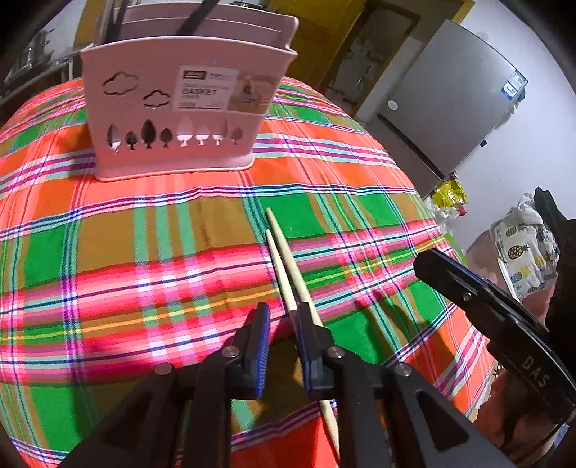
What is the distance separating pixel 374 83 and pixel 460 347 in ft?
10.325

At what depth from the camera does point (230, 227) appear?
5.78 inches

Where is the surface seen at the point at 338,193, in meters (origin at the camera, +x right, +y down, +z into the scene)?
(0.052, -0.057, 0.208)

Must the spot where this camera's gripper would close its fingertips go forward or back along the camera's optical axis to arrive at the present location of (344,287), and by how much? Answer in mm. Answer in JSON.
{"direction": "forward", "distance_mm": 26}

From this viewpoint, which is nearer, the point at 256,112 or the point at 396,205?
the point at 256,112

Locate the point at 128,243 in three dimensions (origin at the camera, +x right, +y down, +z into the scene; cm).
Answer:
(-9.8, -0.5, 11.3)

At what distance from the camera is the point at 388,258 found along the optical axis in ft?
0.628

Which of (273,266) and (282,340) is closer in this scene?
(282,340)

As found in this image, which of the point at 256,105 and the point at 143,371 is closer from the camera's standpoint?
the point at 143,371

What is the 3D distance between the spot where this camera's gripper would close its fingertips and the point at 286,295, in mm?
9

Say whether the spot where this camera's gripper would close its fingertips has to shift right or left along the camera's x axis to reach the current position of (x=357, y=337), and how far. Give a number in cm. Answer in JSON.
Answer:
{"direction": "right", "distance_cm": 4.9}

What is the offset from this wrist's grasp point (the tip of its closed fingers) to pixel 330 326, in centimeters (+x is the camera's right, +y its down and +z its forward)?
(2.9, 1.4, 0.6)

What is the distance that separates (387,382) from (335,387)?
19 mm

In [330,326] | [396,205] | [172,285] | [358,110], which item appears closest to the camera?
[172,285]

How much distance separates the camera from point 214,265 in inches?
5.08

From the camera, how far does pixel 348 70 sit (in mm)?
2531

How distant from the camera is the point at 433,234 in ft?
0.816

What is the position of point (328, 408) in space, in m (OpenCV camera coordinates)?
(0.025, 0.091, 0.104)

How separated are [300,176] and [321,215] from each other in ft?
0.159

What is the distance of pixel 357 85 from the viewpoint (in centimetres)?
281.7

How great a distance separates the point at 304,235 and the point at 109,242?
13.9 cm

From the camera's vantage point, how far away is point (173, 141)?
0.439ft

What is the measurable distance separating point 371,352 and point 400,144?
43.78 inches

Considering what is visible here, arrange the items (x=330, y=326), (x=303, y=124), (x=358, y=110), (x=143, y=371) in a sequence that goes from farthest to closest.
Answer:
(x=358, y=110) > (x=303, y=124) > (x=330, y=326) > (x=143, y=371)

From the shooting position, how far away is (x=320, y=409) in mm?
104

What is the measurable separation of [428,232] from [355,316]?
0.182 metres

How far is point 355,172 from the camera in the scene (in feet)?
0.795
